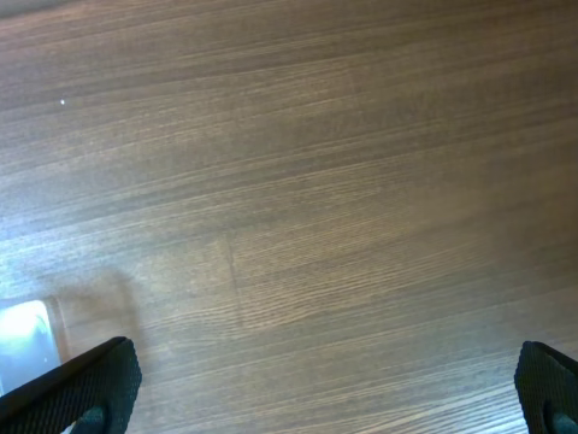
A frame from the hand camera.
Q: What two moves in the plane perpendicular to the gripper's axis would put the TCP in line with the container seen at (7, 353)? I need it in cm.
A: left 30.8 cm; down 20.2 cm
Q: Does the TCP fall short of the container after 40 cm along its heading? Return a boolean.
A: false
